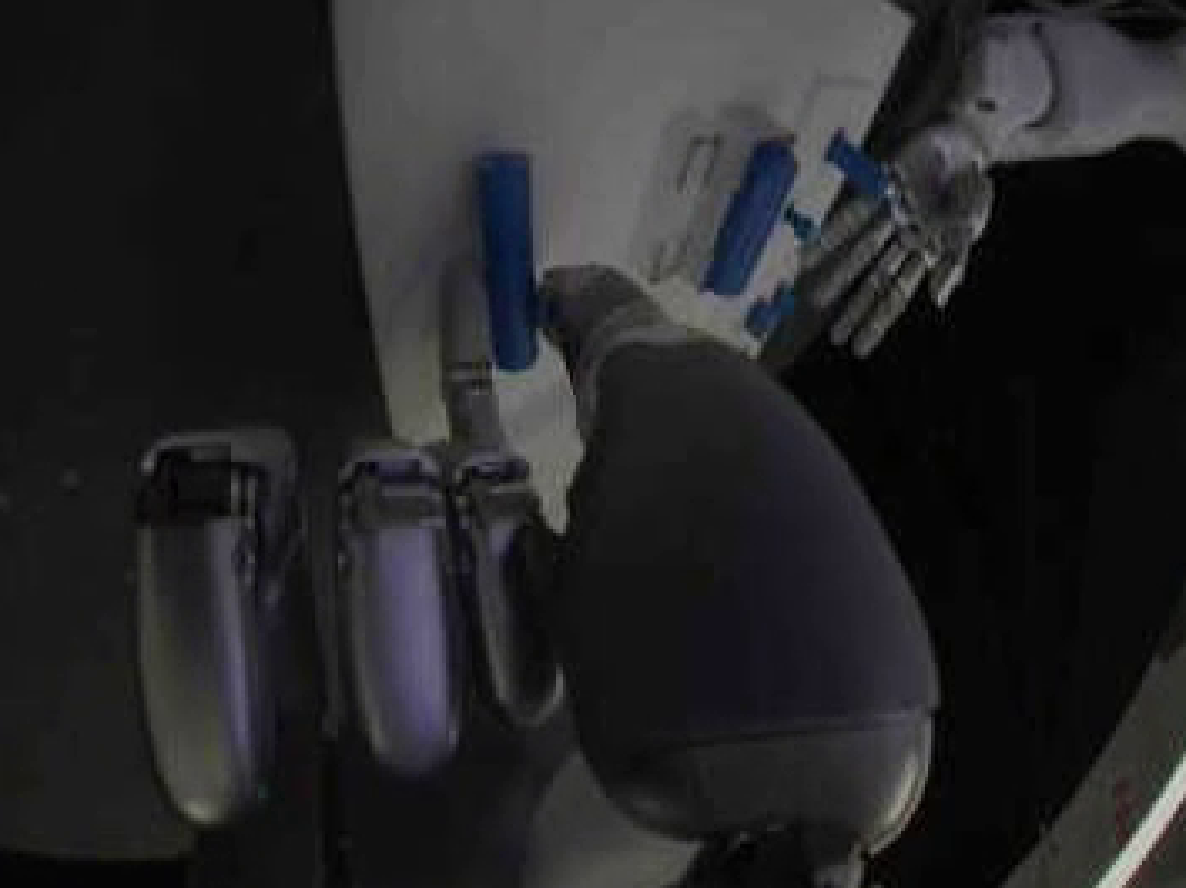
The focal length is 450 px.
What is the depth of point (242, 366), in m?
0.110
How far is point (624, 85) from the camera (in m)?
0.136
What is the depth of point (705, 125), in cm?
17.4
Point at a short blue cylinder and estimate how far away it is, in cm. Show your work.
Location: (500, 216)
Edges: (500, 151), (512, 369)
Apparent size = sqrt((512 - 500)^2 + (369 - 151)^2) = 218 px
Real size ≈ 6.0 cm
Distance from the camera = focal length * real size / apparent size = 450 * 6.0 / 218 = 12.4 cm
